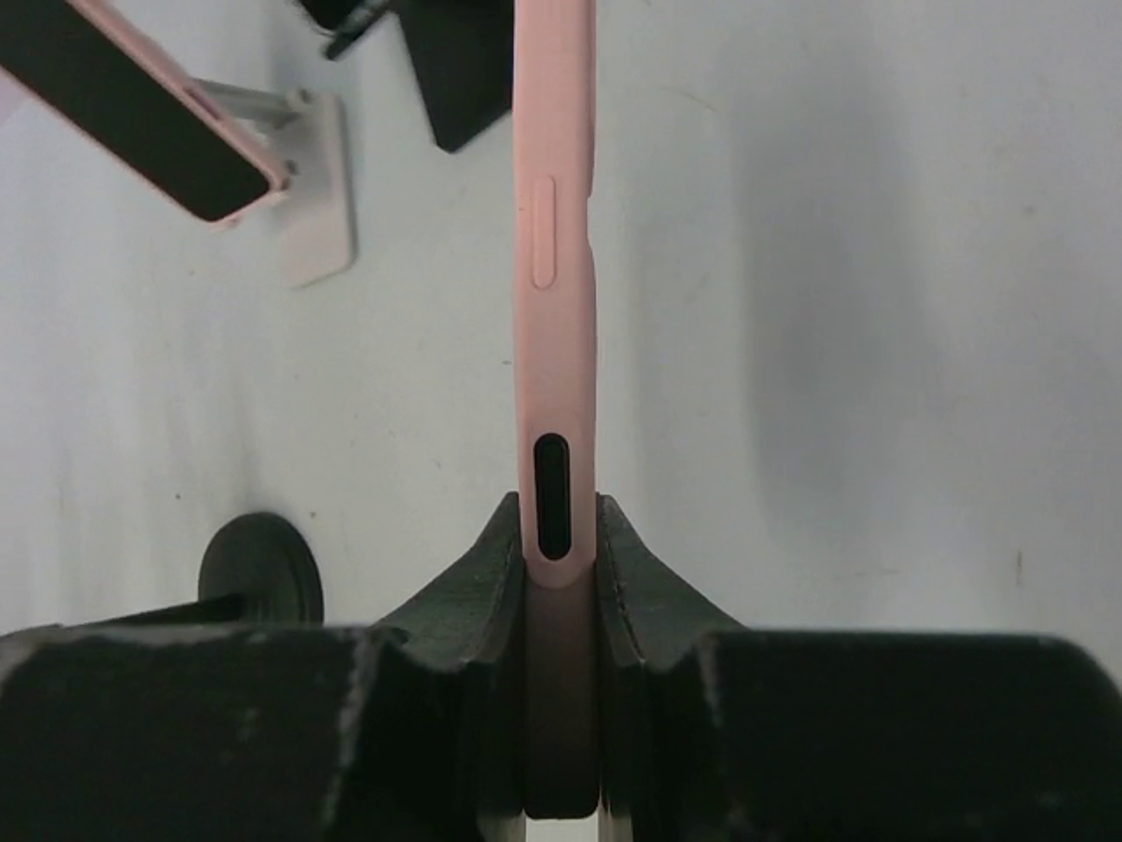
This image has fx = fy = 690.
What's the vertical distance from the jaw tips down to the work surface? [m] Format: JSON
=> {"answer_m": 0.151}
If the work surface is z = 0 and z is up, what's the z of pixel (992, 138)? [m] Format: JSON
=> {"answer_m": 0.000}
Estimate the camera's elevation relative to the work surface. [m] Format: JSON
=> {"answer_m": 0.278}
